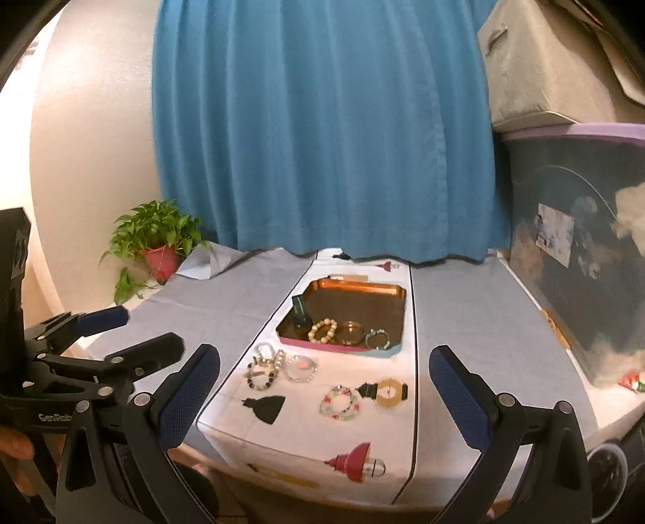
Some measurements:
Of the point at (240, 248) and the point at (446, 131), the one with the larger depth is the point at (240, 248).
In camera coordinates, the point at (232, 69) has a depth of 0.60 m.
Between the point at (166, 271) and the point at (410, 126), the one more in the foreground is the point at (410, 126).
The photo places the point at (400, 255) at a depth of 0.75 m.
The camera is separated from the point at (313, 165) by 0.76 m.
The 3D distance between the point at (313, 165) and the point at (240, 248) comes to 0.41 m.
